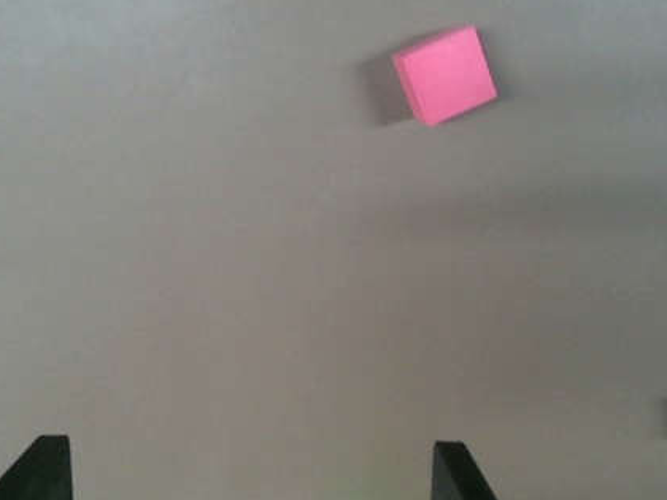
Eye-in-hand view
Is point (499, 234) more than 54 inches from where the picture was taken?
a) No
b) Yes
a) No
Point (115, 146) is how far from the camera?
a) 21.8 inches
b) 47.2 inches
a) 21.8 inches
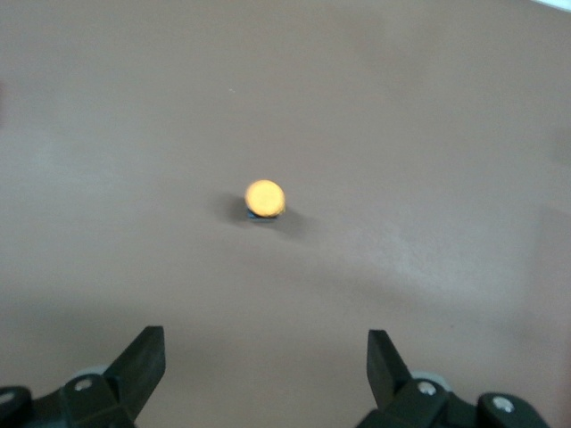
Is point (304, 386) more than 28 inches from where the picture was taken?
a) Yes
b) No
b) No
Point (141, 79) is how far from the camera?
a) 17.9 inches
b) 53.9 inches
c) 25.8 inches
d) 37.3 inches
a) 17.9 inches
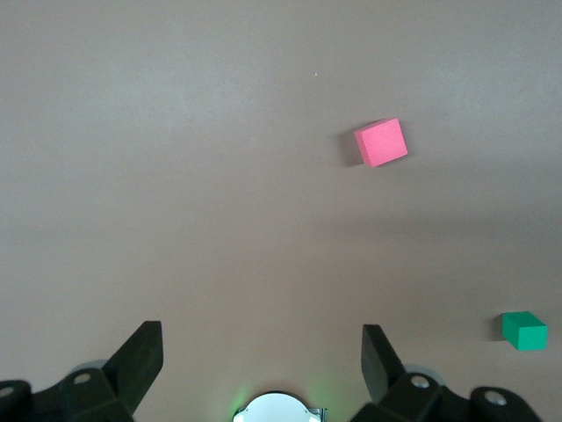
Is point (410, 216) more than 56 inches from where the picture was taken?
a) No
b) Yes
a) No
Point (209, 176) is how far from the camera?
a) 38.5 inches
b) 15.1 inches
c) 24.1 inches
c) 24.1 inches
